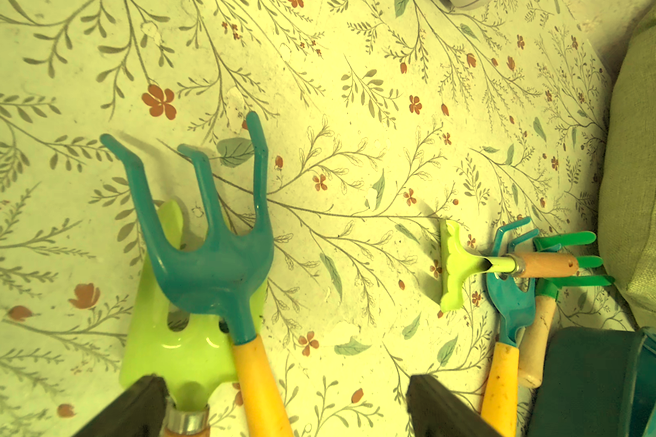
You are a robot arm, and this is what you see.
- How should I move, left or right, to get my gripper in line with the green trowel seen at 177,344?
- left
